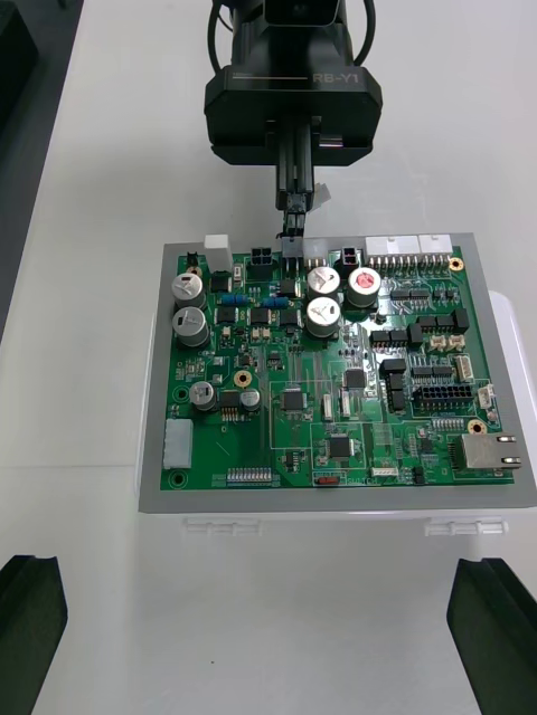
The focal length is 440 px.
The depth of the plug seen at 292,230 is 277 mm.
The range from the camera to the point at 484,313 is 245 mm.
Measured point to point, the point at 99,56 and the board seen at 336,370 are 622 mm apart.
